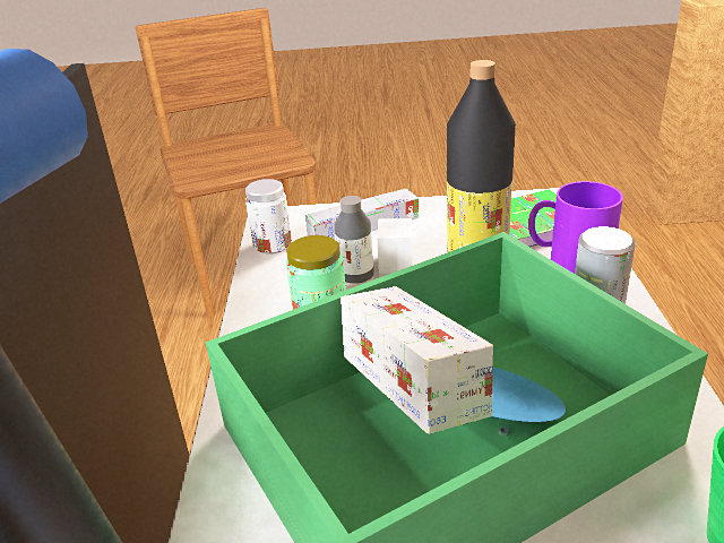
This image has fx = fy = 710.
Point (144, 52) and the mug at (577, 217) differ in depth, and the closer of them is the mug at (577, 217).
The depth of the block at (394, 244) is 1032 millimetres.
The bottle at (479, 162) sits 898 millimetres from the camera.
